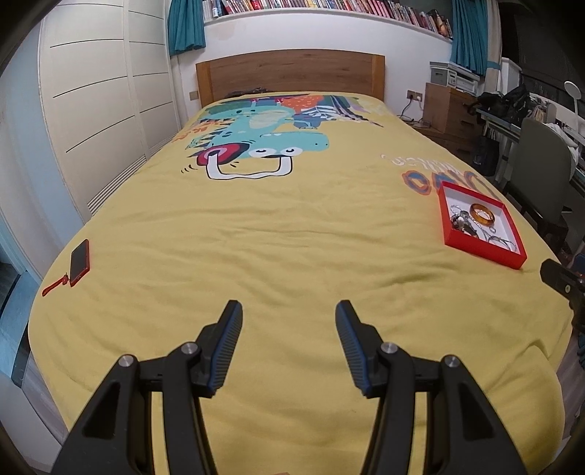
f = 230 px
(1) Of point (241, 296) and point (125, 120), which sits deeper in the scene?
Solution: point (125, 120)
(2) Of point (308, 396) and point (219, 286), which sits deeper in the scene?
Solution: point (219, 286)
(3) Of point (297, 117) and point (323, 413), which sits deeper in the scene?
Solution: point (297, 117)
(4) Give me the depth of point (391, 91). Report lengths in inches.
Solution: 58.6
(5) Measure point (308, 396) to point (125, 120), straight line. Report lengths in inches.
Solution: 61.9
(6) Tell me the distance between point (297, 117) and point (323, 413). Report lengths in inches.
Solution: 48.2
